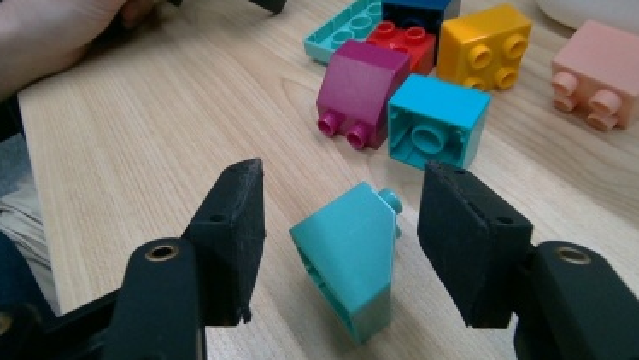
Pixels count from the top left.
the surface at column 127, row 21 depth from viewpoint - 266 mm
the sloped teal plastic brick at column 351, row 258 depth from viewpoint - 102 mm
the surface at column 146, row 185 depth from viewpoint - 176 mm
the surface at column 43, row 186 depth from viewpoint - 187 mm
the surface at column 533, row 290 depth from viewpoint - 68 mm
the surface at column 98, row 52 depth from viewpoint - 268 mm
